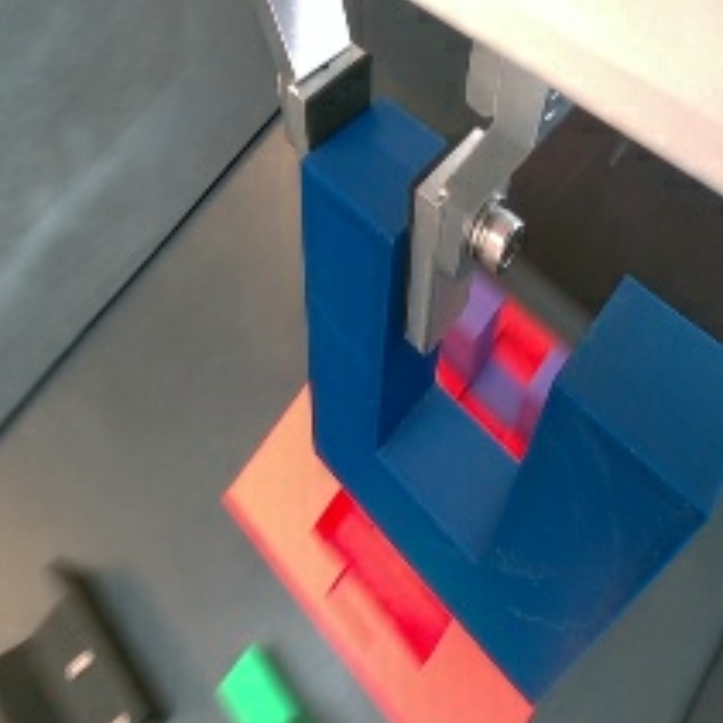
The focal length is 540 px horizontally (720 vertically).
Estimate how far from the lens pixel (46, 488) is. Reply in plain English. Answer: That's 18.6 inches.
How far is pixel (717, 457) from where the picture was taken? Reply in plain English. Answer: Maybe 3.6 inches.
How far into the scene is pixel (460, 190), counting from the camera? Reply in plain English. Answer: I'd estimate 4.3 inches.
